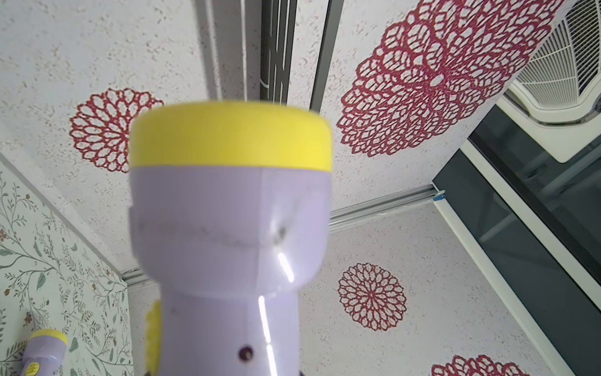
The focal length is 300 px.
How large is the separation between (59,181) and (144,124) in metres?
0.53

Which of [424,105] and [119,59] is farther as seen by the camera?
[424,105]

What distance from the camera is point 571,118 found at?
1624mm

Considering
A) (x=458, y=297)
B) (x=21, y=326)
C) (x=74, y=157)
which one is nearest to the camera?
(x=21, y=326)

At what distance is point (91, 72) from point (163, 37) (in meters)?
0.10

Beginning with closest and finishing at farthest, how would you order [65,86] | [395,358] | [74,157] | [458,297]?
[65,86]
[74,157]
[395,358]
[458,297]

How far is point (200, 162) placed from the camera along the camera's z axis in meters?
0.06

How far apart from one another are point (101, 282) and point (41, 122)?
32.0 cm

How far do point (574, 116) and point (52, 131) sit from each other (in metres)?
1.92

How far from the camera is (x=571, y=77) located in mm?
1565

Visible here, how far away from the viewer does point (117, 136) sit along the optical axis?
1.425 feet

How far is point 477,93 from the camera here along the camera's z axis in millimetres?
718

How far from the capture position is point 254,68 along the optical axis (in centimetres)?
45.7

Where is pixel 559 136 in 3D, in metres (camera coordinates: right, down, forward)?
(1.116, -0.201, 1.713)

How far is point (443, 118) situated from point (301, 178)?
747 mm

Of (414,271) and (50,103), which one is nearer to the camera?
(50,103)

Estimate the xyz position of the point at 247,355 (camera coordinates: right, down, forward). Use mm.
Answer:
(-11, 32, 60)

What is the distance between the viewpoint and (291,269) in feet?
0.20

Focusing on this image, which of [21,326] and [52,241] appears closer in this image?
[21,326]

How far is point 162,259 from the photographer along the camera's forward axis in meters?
0.06

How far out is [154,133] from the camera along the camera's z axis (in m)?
0.06

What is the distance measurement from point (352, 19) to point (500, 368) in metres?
0.78

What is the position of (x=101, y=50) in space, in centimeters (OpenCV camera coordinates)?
(-24.4, -16.0, 34.2)
